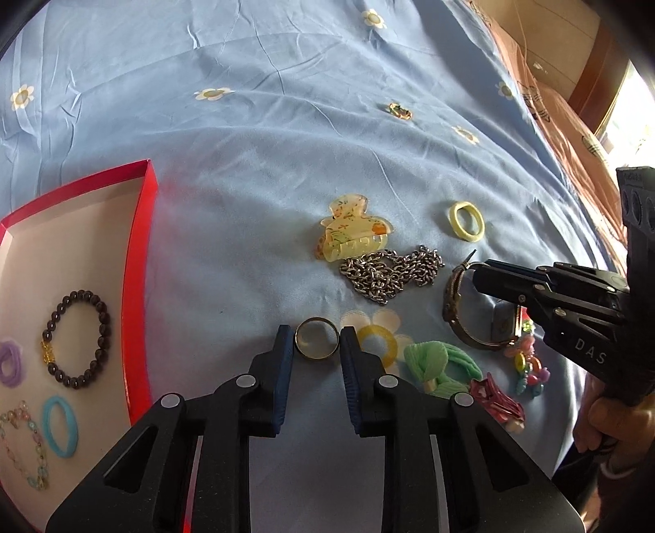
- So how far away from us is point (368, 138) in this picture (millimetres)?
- 205 millimetres
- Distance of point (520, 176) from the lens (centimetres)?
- 24.0 centimetres
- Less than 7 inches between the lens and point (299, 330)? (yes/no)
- yes
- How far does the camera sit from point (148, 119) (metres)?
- 0.192 metres
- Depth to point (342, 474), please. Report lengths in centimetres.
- 8.9 centimetres
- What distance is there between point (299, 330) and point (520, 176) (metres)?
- 0.344 metres
